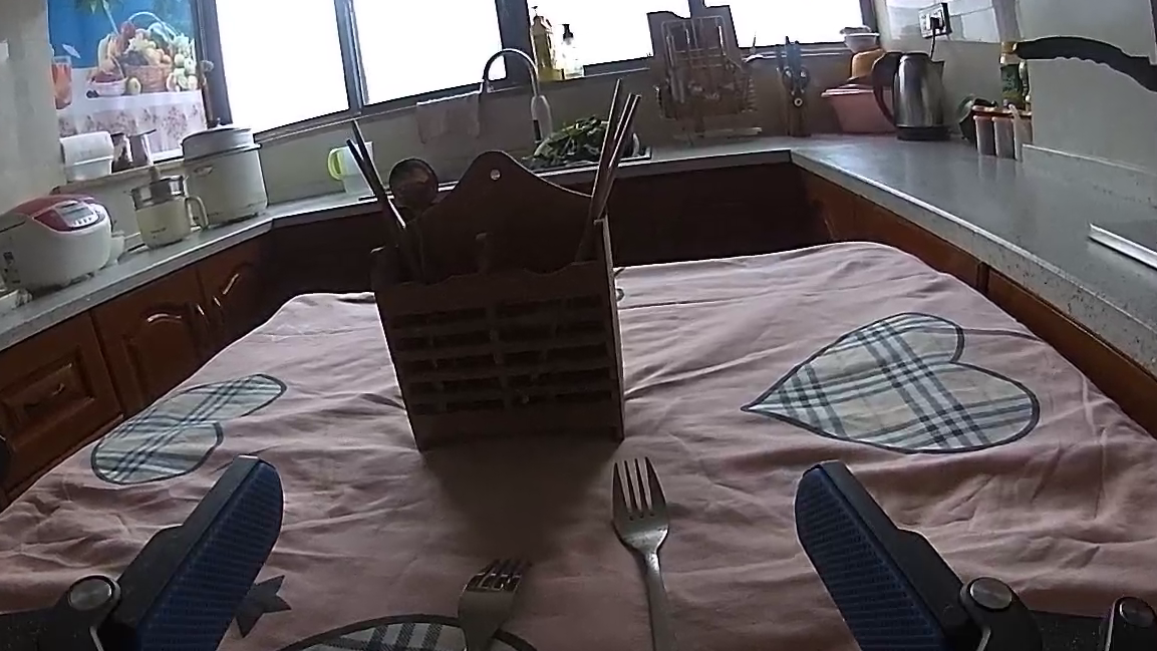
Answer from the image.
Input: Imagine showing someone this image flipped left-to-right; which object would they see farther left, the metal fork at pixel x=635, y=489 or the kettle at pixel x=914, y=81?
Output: the kettle
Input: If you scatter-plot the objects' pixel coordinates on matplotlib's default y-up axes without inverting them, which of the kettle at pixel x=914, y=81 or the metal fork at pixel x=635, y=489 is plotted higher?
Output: the metal fork
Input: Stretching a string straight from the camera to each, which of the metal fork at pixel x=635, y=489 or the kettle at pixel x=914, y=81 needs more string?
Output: the kettle
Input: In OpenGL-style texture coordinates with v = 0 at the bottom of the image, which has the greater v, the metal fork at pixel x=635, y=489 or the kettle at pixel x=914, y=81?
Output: the kettle
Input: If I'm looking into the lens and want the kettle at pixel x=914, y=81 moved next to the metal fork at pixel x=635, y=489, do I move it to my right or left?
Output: right
